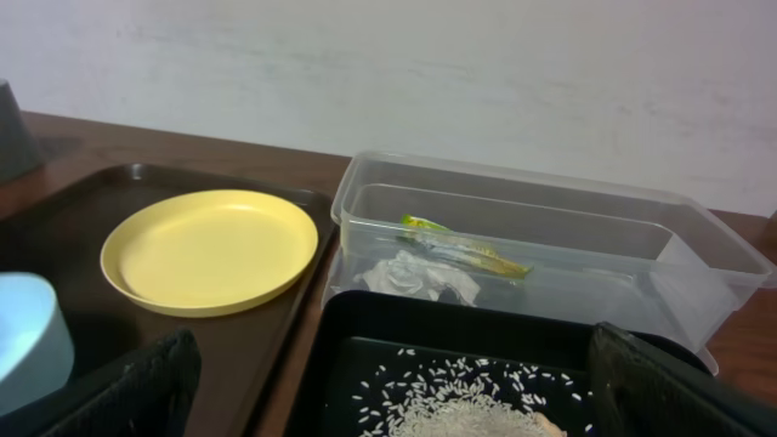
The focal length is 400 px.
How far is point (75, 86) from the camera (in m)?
0.60
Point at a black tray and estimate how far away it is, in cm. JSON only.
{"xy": [52, 236], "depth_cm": 37.6}
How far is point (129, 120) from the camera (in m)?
0.62
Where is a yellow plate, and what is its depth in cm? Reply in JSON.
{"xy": [209, 253], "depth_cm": 37.5}
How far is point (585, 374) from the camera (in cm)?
29.9
